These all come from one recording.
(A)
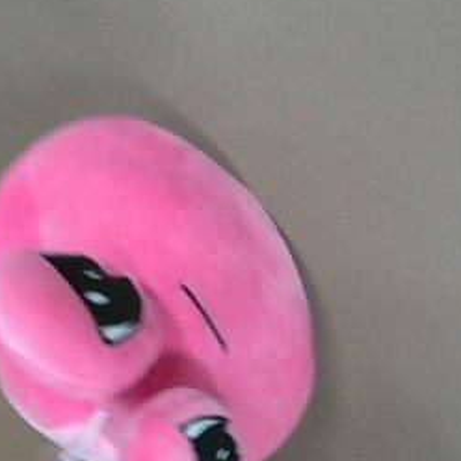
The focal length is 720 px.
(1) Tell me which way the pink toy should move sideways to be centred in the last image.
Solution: right
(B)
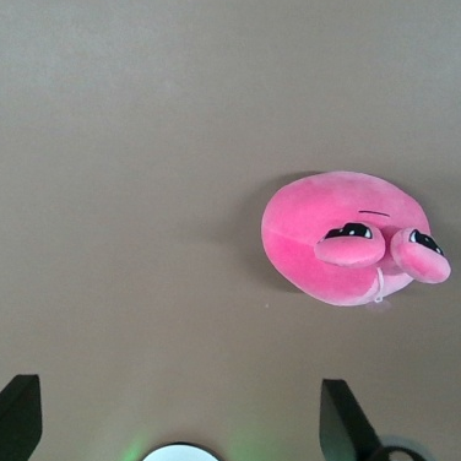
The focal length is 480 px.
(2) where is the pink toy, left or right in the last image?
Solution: right
